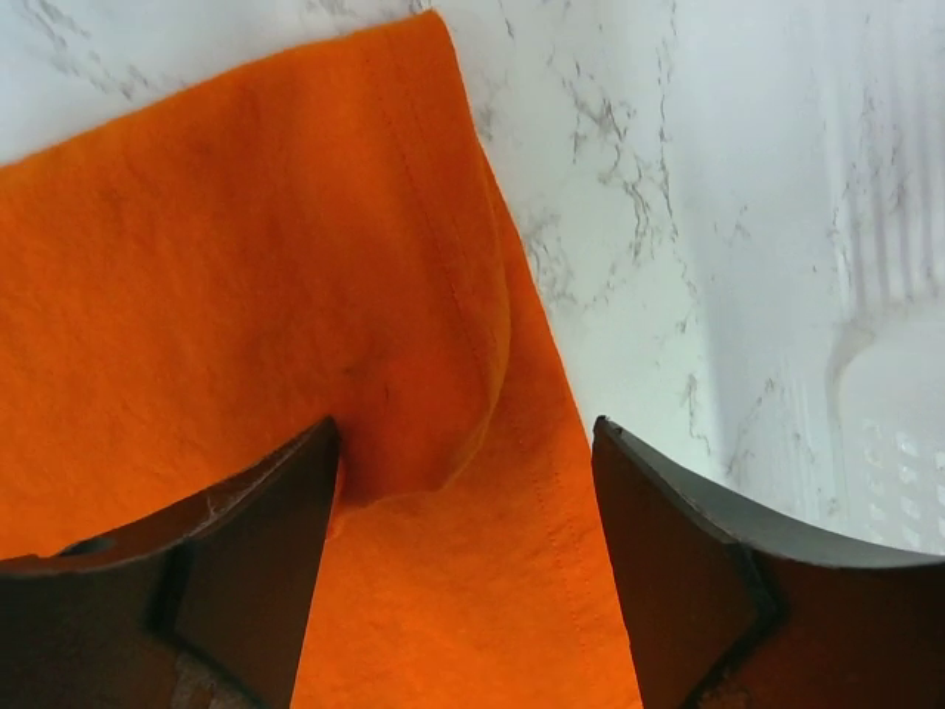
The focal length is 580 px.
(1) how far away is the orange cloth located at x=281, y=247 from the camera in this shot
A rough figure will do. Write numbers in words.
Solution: fourteen centimetres
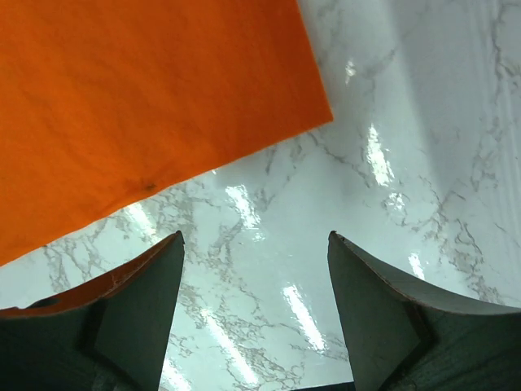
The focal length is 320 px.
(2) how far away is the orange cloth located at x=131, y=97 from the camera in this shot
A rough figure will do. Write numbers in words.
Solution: sixteen centimetres
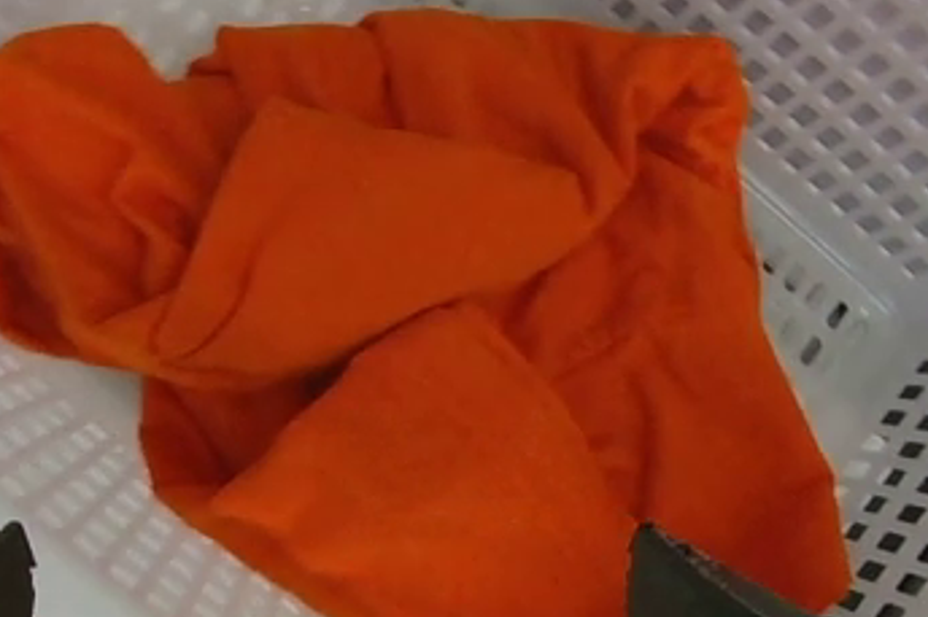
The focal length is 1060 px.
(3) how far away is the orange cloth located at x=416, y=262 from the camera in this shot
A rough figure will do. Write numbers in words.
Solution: twenty-eight centimetres
